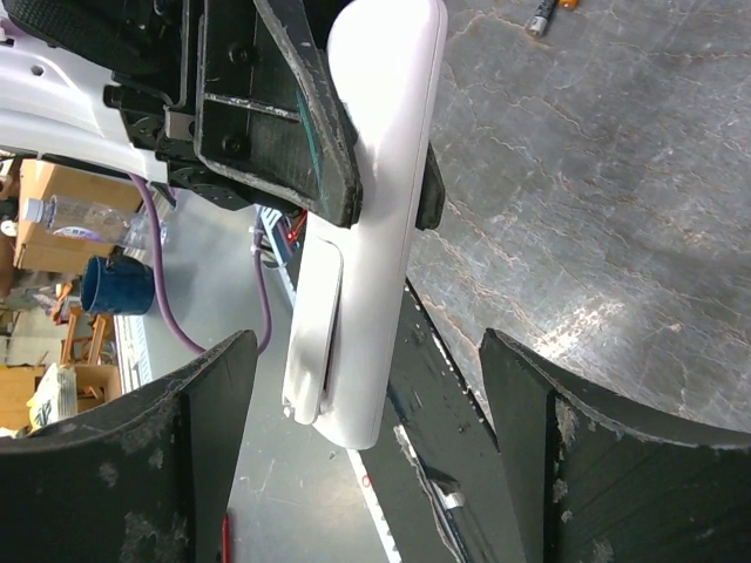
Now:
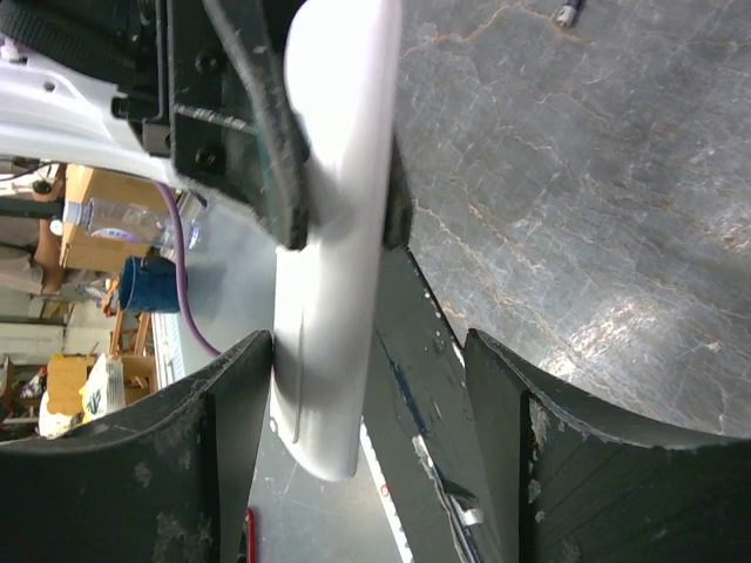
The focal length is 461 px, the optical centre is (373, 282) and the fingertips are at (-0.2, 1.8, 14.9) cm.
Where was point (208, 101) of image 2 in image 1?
[237, 91]
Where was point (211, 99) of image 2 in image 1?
[240, 89]
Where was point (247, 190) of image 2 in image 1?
[282, 175]
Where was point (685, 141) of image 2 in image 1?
[647, 142]
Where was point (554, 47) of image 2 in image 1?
[527, 54]
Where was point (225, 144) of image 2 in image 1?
[251, 133]
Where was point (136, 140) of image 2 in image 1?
[126, 130]
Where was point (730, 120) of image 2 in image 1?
[686, 123]
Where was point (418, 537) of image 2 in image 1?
[400, 524]
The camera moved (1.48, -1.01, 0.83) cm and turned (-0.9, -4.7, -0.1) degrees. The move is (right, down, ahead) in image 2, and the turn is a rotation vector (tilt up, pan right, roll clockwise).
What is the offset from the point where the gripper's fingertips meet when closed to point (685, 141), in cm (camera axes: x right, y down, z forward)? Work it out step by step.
In image 1: (647, 142)
Lens distortion: small
With the camera's turn undone = (647, 142) rotated by (0.9, 4.7, 0.1) degrees = (703, 127)
Disparity in x = 703 - 685 = 18 px
Pixels from centre = 703 - 373 = 330 px
Depth = (focal length * move right - pixels from centre * move ahead) / disparity = (461 * 1.48 - 330 * 0.83) / 18 = (682.28 - 273.9) / 18 = 408.38 / 18 = 22.7 cm
Right of the camera ~ 15.6 cm
Down from the camera ~ -7.1 cm
Offset = (right, down, depth) - fingertips = (15.6, -7.1, 22.7) - (-0.2, 1.8, 14.9) = (15.8, -8.9, 7.8) cm
Between the fingers? no
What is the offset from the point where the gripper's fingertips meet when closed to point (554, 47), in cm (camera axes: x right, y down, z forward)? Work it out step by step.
In image 1: (527, 54)
Lens distortion: small
With the camera's turn undone = (527, 54) rotated by (0.9, 4.7, 0.1) degrees = (572, 38)
Disparity in x = 572 - 554 = 18 px
Pixels from centre = 572 - 373 = 199 px
Depth = (focal length * move right - pixels from centre * move ahead) / disparity = (461 * 1.48 - 199 * 0.83) / 18 = (682.28 - 165.17) / 18 = 517.11 / 18 = 28.7 cm
Right of the camera ~ 11.4 cm
Down from the camera ~ -14.8 cm
Offset = (right, down, depth) - fingertips = (11.4, -14.8, 28.7) - (-0.2, 1.8, 14.9) = (11.6, -16.6, 13.8) cm
Between the fingers? no
